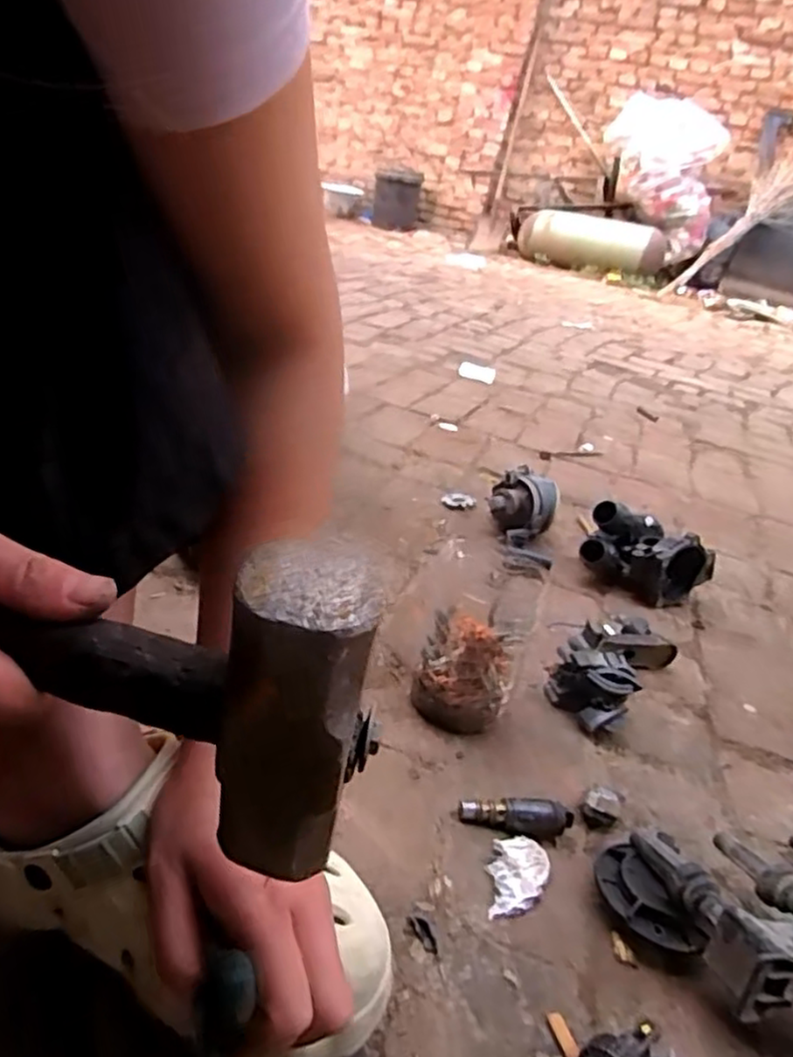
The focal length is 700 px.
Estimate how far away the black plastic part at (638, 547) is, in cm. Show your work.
Endpoints: (591, 521), (712, 574)
Physical size ≈ 18.0 cm
Size in pixels = √((712 - 591)² + (574 - 521)²) = 132 px
Depth = focal length × physical size / size in pixels = 700 × 18.0 / 132 = 95.5 cm
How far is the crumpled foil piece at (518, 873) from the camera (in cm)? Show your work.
Endpoints: (518, 836), (518, 916)
Physical size ≈ 6.0 cm
Size in pixels = 916 - 836 = 80 px
Depth = focal length × physical size / size in pixels = 700 × 6.0 / 80 = 52.5 cm
